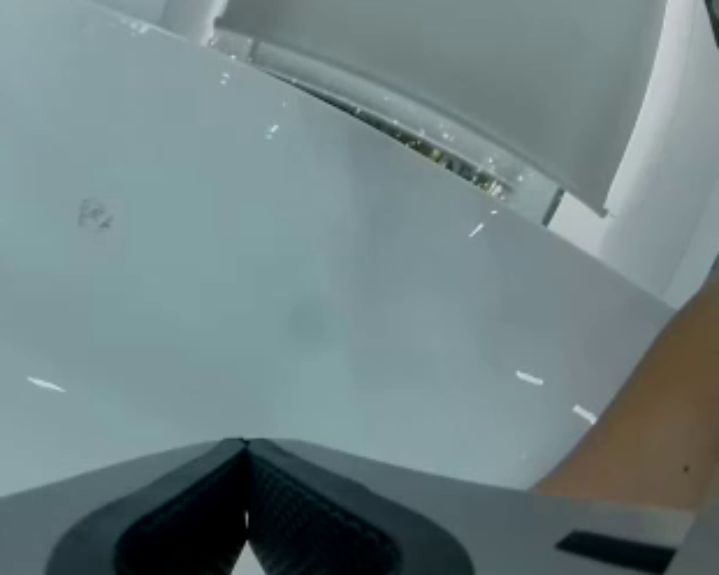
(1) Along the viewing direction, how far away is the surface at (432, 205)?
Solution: Along the camera's viewing axis, the surface at (432, 205) is 0.343 m out.
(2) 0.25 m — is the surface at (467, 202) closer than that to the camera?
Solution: No.
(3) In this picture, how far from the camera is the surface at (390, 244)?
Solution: Looking through the camera, the surface at (390, 244) is about 0.345 m away.
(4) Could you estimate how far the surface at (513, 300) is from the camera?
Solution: From where the picture was taken, the surface at (513, 300) is about 0.380 m away.
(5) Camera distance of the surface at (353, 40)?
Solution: Measured from the camera, the surface at (353, 40) is 0.461 m away.
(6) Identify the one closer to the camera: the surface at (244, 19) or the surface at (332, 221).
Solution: Looking at the surface at (244, 19) and the surface at (332, 221), what sits nearer the lens is the surface at (332, 221).
